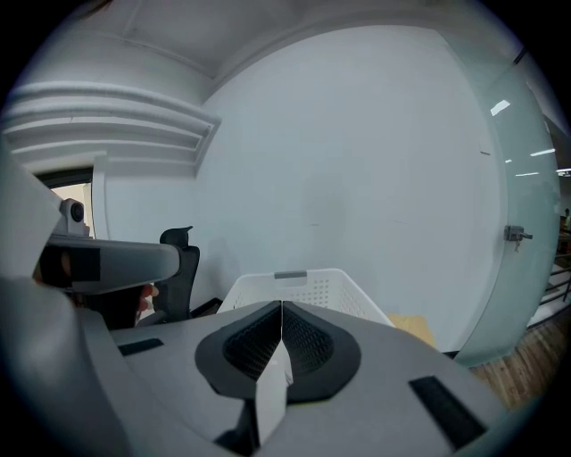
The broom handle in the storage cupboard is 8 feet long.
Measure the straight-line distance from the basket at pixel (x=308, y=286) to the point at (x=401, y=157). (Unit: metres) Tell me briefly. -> Roughly 0.725 meters.
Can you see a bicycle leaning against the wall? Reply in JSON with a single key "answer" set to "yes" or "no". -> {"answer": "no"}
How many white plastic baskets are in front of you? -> Just one.
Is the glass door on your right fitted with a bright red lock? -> No, the lock on the glass door is metallic grey, not bright red.
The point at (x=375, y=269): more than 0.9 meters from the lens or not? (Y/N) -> N
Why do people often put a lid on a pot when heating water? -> A lid traps heat and steam, so the water boils faster.
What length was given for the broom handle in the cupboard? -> The broom handle was given as 8 feet long.
